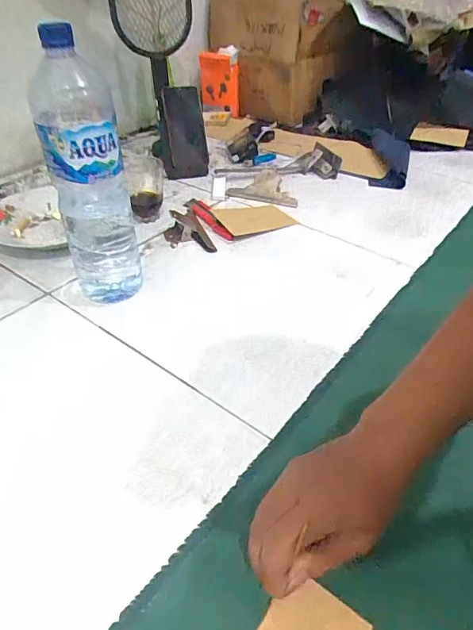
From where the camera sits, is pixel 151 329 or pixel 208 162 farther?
pixel 208 162

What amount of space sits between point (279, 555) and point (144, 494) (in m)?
0.153

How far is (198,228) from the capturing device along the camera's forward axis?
722 mm

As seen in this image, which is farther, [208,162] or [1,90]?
[208,162]

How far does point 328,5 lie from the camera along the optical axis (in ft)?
3.535

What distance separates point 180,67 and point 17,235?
72.4cm

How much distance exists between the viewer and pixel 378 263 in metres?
0.694

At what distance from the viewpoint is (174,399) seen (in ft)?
1.583

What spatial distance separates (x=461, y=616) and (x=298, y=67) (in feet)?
4.166

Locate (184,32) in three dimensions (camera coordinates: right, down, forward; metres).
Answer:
(-0.106, -0.575, 0.910)

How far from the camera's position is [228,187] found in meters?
0.868

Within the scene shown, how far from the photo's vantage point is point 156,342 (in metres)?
0.561

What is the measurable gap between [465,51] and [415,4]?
0.329m

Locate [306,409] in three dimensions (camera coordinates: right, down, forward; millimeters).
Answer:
(75, 100, 473)

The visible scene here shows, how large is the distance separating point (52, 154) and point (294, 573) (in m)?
0.445

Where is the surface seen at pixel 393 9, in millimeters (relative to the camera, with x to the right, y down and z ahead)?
(366, -712, 1042)

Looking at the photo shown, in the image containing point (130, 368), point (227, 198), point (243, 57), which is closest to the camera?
point (130, 368)

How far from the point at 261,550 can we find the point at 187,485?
12.2cm

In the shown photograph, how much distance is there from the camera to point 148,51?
859mm

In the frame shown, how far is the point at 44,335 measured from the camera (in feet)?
1.776

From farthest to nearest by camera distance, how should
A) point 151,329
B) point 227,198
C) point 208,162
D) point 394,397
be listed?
point 208,162, point 227,198, point 151,329, point 394,397

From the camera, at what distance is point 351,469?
0.318 m

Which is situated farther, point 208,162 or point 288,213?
point 208,162
